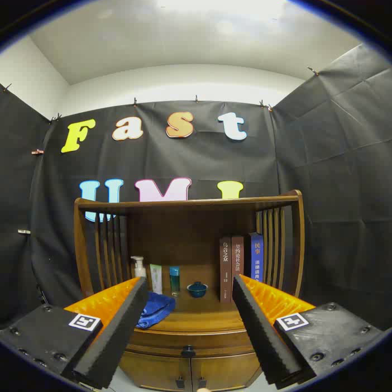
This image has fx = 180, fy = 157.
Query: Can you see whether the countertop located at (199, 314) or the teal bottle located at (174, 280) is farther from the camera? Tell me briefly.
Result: the teal bottle
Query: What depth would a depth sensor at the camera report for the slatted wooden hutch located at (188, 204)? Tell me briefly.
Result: Roughly 15.6 inches.
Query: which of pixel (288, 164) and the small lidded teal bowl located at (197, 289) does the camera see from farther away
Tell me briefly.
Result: The more distant is pixel (288, 164).
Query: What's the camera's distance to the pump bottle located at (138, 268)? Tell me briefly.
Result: Roughly 23.7 inches from the viewpoint.
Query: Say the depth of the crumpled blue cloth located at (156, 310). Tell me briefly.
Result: Maybe 15.6 inches.
